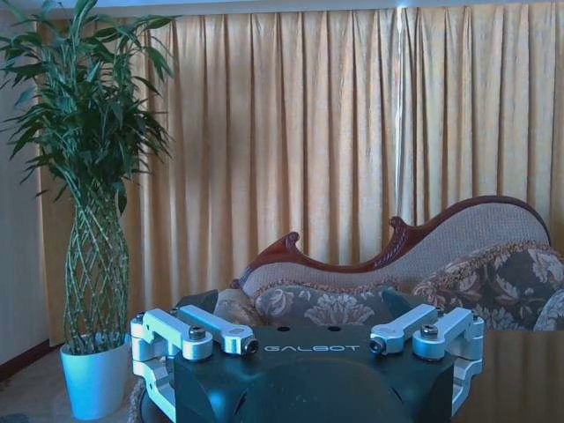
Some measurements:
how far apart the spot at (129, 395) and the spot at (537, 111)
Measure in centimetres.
308.3 cm.
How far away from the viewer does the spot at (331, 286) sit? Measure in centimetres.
169.9 cm.
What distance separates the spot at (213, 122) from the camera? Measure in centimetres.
240.3 cm.
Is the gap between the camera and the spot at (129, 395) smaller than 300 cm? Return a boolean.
True
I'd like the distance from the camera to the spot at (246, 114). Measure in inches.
94.3 in.
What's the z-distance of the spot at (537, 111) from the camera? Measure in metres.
2.328 m.
